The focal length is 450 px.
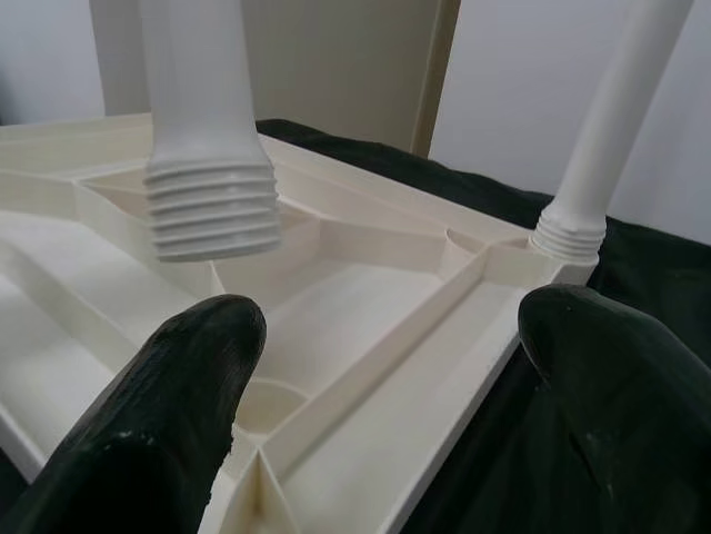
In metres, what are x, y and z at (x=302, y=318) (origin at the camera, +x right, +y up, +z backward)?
(-0.032, -0.035, -0.270)

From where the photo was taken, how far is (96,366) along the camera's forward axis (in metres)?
0.209

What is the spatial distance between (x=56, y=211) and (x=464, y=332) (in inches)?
12.50

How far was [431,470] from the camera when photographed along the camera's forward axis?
174 mm

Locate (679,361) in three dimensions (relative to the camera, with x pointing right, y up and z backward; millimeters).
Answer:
(46, -14, -64)

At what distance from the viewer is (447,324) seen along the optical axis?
26.9 cm

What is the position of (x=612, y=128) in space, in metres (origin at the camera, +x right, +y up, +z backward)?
(0.177, 0.090, -0.310)

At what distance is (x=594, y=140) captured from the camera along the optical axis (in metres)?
0.317

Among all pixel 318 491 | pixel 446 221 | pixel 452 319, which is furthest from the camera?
pixel 446 221

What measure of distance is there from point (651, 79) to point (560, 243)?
120 millimetres

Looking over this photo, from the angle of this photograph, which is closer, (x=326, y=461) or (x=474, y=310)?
(x=326, y=461)

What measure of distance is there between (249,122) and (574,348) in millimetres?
134

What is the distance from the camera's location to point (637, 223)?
50.9 centimetres

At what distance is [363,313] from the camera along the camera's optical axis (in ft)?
0.940

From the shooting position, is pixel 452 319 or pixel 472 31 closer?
pixel 452 319

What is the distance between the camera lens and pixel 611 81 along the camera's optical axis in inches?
11.95

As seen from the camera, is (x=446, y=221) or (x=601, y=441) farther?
(x=446, y=221)

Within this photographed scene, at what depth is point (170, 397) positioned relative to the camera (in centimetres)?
6.3

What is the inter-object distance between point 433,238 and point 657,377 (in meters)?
0.295

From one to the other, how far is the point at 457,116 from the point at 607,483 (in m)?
0.612

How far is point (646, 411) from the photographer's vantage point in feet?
0.207

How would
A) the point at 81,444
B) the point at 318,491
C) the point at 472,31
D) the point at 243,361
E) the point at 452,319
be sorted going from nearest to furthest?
the point at 81,444, the point at 243,361, the point at 318,491, the point at 452,319, the point at 472,31

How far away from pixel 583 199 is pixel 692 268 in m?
0.197
